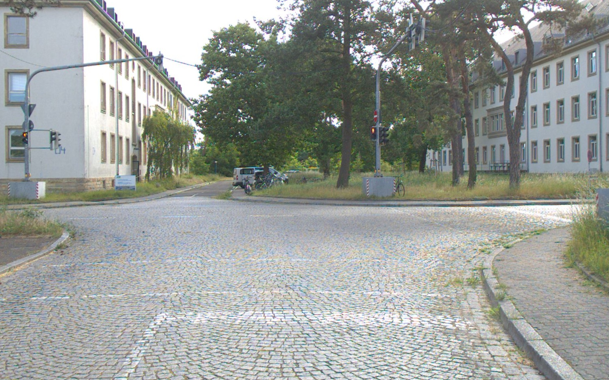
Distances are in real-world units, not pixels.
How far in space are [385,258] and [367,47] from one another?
30533 millimetres

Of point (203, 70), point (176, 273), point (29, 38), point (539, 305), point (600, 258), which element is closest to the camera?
point (539, 305)

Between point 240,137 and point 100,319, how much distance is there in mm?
46102

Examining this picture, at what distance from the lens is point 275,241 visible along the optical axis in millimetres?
14114

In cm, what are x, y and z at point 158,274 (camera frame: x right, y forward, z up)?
(-218, 977, -120)

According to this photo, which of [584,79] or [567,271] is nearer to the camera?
[567,271]

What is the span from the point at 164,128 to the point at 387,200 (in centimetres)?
3507

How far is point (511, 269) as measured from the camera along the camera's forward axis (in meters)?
9.71

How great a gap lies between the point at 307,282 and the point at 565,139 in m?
57.9

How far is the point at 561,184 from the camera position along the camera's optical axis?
32292 millimetres

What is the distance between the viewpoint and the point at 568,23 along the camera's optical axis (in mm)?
29016

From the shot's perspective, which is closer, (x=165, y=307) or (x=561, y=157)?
(x=165, y=307)

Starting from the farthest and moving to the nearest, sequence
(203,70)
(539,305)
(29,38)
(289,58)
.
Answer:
(203,70) → (29,38) → (289,58) → (539,305)

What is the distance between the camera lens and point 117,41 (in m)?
51.7

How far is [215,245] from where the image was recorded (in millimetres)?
13263

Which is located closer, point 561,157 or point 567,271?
point 567,271

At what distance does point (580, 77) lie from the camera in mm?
58077

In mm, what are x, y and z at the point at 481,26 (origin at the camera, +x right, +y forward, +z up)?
(8263, 30333, 7299)

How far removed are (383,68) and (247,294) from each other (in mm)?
28674

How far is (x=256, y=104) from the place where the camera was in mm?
52603

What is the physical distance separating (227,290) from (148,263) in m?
3.09

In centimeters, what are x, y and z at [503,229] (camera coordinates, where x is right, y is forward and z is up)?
(540, 1773, -101)

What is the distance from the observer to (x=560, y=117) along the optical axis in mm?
62735
